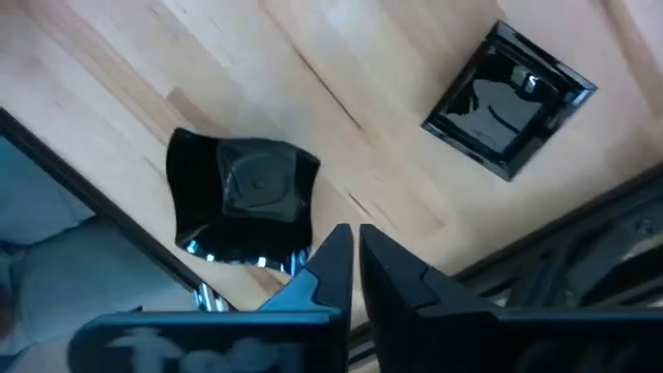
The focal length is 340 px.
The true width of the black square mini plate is 5.8 centimeters.
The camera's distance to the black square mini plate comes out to 17.4 centimeters.
